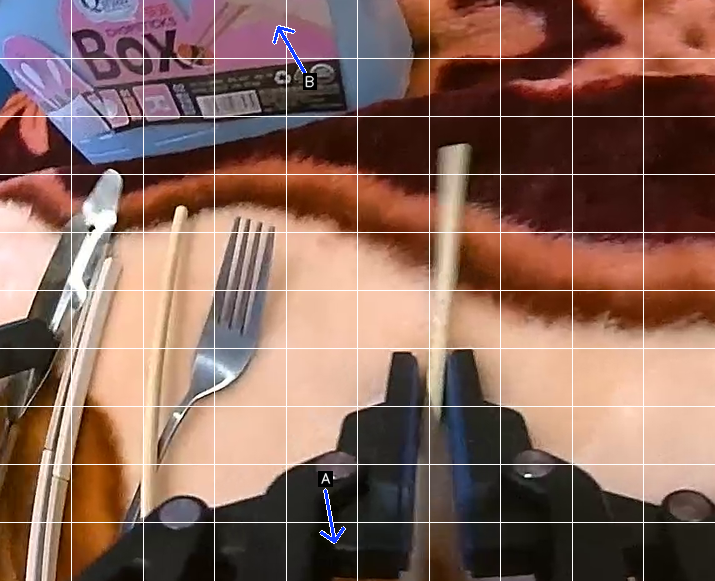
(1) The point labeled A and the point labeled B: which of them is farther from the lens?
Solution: The point labeled B.
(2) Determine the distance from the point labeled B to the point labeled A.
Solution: About 15.2 cm.
